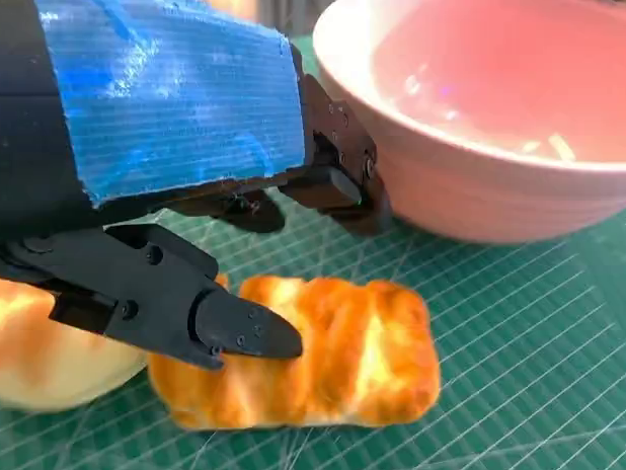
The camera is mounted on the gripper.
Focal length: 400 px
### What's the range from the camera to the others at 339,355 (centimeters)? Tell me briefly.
I'd say 14.0 cm.

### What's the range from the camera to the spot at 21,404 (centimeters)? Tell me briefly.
I'd say 14.6 cm.

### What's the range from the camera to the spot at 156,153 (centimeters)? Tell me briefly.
I'd say 6.1 cm.

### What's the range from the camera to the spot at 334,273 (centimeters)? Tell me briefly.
I'd say 22.0 cm.

